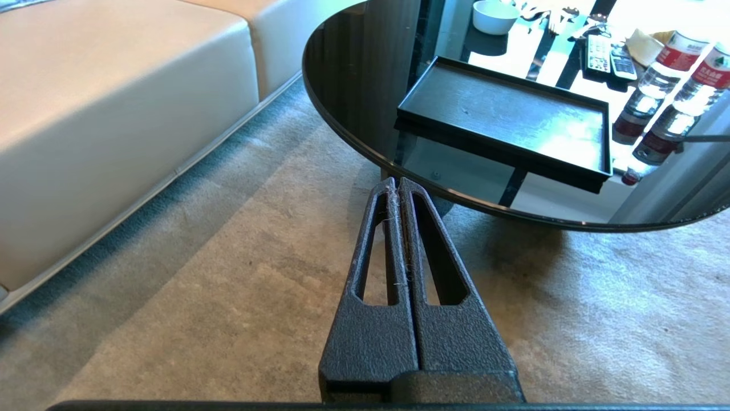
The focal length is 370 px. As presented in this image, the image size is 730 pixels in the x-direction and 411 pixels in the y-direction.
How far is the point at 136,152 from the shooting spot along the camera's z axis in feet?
2.676

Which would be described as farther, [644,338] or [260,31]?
[260,31]

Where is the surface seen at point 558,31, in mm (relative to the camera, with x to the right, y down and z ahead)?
(524, -497, 995)

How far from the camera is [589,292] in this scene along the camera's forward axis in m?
0.957

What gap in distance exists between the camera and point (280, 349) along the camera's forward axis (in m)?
0.809

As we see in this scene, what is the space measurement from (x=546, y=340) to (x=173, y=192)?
1083 millimetres

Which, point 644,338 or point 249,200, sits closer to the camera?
point 644,338

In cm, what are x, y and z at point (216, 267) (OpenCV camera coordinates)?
(-37.4, 13.4, 93.8)

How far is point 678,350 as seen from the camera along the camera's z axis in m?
0.866

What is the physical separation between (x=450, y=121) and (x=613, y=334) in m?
0.671

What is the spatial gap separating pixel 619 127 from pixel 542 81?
188mm

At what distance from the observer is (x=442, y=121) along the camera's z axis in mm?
656

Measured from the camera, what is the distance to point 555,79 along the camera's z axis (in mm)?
808

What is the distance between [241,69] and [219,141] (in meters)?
0.216

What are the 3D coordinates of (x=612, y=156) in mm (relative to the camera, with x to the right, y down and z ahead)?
(408, -96, 608)

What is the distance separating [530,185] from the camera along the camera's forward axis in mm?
564

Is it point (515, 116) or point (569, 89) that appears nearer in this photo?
point (515, 116)

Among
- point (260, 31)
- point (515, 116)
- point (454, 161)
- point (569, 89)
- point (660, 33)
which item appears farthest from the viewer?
point (260, 31)

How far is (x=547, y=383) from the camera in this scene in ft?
2.623

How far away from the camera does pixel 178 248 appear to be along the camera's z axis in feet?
3.192

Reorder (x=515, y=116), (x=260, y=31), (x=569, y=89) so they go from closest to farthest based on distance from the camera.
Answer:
(x=515, y=116) < (x=569, y=89) < (x=260, y=31)

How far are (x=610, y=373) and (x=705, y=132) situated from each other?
0.533 m

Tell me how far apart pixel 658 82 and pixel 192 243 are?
1.139 m
